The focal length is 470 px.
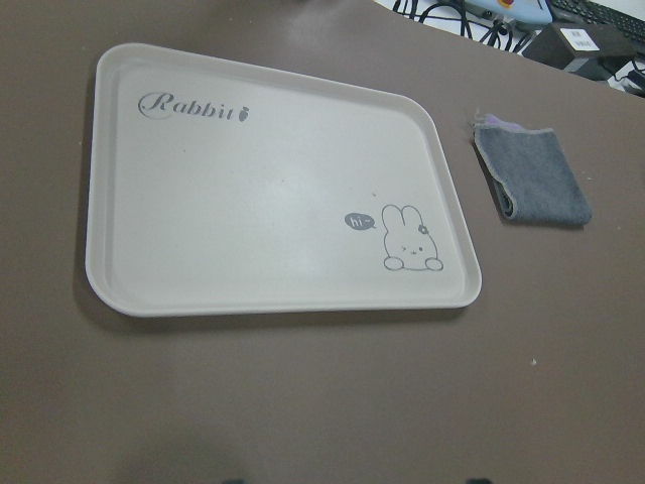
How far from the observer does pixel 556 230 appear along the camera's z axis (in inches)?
19.55

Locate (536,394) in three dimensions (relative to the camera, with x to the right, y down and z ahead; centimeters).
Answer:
(17.7, 12.4, 38.7)

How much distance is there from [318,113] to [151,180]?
170 mm

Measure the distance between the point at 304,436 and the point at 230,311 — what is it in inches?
3.66

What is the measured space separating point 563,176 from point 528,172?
0.053m

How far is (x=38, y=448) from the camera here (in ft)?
0.796

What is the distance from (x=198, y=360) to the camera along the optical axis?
0.294 metres

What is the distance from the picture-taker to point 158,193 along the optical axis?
1.091ft

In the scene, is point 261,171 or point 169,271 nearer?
point 169,271

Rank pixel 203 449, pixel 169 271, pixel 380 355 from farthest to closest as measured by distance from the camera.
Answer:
pixel 380 355 → pixel 169 271 → pixel 203 449

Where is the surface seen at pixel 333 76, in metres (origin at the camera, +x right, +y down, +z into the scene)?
(0.010, -0.167, 0.464)

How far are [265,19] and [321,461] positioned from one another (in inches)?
15.69

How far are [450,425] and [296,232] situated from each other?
18.3cm

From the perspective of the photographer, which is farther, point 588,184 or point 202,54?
point 588,184

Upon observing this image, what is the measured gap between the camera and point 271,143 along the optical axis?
394 millimetres

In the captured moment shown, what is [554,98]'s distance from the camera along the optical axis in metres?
0.620

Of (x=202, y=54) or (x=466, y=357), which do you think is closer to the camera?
(x=466, y=357)

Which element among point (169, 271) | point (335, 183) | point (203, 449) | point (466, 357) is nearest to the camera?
point (203, 449)

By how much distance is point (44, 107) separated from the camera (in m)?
0.329

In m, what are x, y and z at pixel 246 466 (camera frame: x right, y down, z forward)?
(-0.045, 0.131, 0.278)

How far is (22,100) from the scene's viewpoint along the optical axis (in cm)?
32.4

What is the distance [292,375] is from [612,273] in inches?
15.08

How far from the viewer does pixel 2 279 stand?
0.271 m
